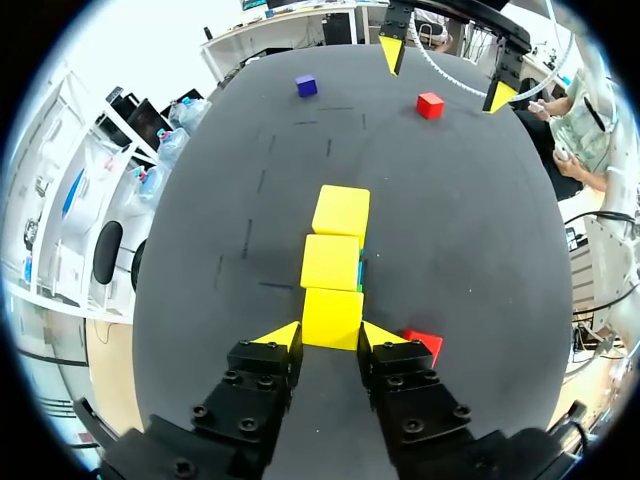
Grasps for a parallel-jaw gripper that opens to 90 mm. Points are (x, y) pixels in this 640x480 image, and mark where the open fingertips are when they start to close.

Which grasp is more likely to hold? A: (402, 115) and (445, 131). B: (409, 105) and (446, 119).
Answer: B

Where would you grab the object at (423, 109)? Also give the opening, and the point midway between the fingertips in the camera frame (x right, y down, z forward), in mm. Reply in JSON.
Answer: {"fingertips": [[416, 99], [442, 122]], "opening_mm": 67, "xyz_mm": [154, -208, 251]}

